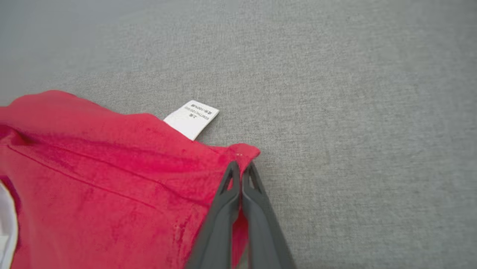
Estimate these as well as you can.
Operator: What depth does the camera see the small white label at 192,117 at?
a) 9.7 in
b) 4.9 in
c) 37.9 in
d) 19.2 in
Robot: b)
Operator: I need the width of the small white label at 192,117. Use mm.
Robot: 26 mm
